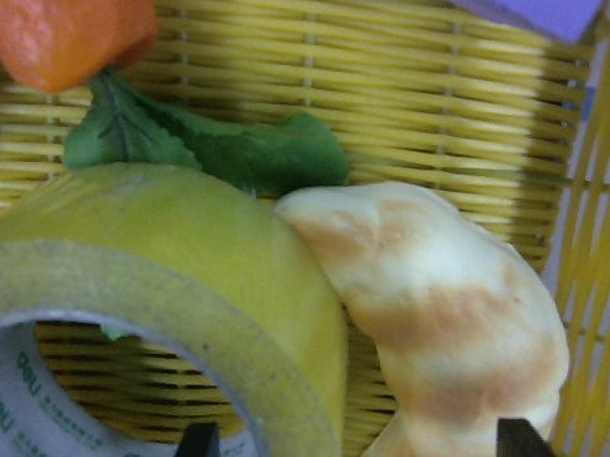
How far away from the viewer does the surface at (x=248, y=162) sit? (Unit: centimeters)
16.2 cm
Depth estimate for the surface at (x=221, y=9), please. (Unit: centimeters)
15.9 cm
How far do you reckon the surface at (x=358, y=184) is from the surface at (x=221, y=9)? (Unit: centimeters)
6.1 cm
